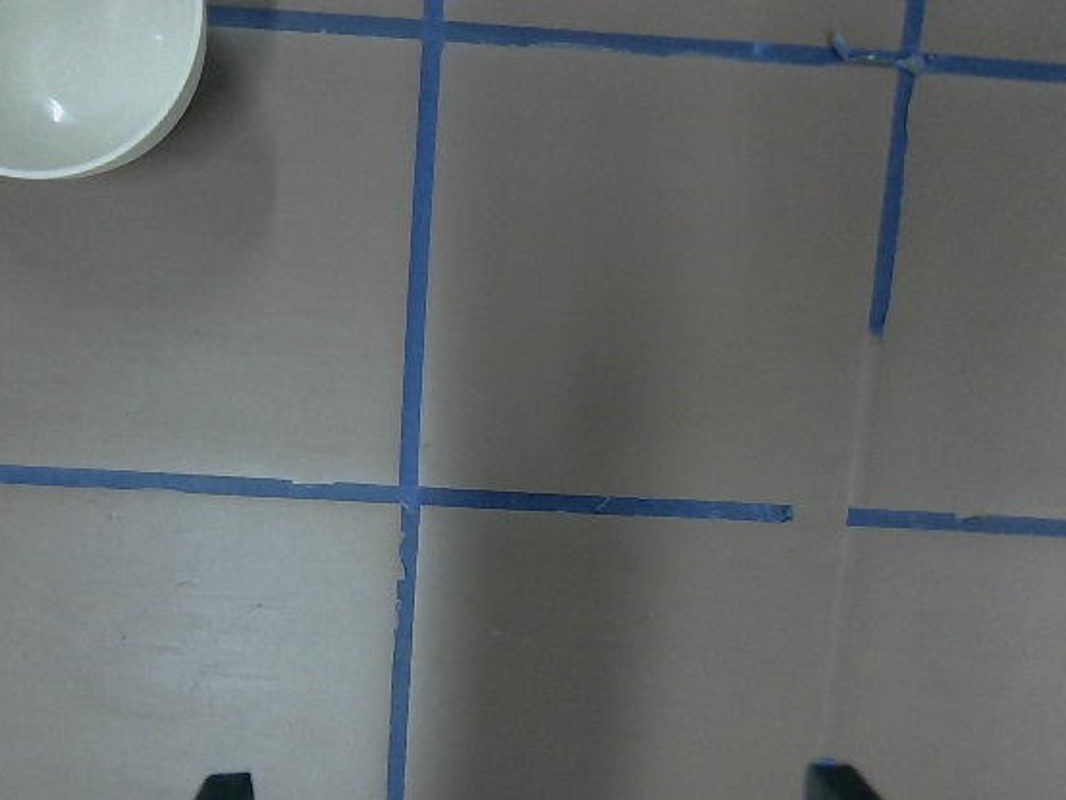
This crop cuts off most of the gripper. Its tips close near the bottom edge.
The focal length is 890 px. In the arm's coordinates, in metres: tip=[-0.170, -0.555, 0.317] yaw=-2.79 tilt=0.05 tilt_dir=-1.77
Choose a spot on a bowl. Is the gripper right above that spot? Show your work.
Bowl: pixel (45, 78)
Going straight down, the gripper lands at: (466, 531)
Error right in the picture ≈ -0.206 m
Error up in the picture ≈ 0.239 m
Picture right, in the arm's axes = (cos(yaw), sin(yaw)) = (cos(-2.79), sin(-2.79)) = (-0.939, -0.344)
Picture up, in the arm's axes = (-sin(yaw), cos(yaw)) = (0.344, -0.939)
Move = error right × picture right + error up × picture up = -0.206 × (-0.939, -0.344) + 0.239 × (0.344, -0.939) = (0.276, -0.154) m
New position = tip + move = (-0.170, -0.555) + (0.276, -0.154) = (0.106, -0.709) m
Length of the move = √(0.276² + (-0.154)²) = 0.316 m
Lined up (within 0.02 m)? 0.316 ≥ 0.02, so no
